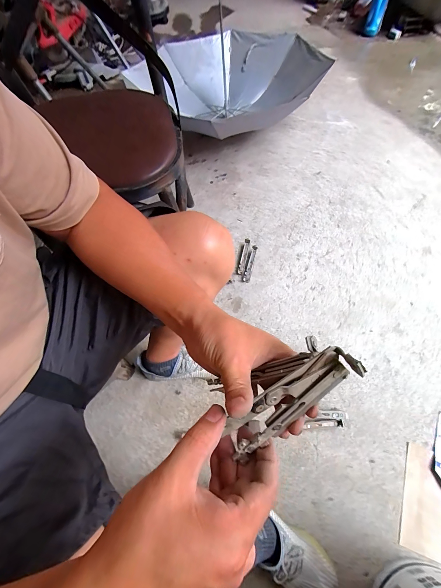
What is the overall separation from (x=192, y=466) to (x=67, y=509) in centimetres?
22.4

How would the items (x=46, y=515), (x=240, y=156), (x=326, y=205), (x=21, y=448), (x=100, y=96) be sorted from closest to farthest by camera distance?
(x=46, y=515) → (x=21, y=448) → (x=100, y=96) → (x=326, y=205) → (x=240, y=156)

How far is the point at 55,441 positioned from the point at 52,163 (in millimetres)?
368

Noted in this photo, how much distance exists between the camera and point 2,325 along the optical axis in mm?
269

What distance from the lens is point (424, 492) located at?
0.619 meters

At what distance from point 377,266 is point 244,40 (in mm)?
1360

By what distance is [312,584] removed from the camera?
1.718ft

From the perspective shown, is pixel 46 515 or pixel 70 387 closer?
pixel 46 515

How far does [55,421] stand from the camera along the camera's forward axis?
36.9 centimetres

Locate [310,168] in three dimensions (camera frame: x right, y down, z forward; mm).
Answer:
(403, -556, 1114)

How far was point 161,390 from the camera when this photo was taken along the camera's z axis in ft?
2.514

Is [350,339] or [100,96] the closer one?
[100,96]

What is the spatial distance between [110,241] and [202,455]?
0.260 m

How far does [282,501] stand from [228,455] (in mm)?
549

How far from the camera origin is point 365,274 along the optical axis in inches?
35.09

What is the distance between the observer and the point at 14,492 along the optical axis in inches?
11.84

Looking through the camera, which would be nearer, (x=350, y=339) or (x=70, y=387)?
(x=70, y=387)

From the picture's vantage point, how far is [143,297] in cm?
32.4

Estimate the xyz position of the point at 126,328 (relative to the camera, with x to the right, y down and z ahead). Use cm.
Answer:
(-15.6, 5.8, 42.5)

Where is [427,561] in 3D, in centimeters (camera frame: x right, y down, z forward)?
(48.9, 62.9, 56.7)

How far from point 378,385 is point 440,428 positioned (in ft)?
0.587

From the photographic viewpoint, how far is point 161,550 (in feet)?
0.536

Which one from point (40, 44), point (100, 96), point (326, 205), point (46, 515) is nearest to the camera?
point (46, 515)
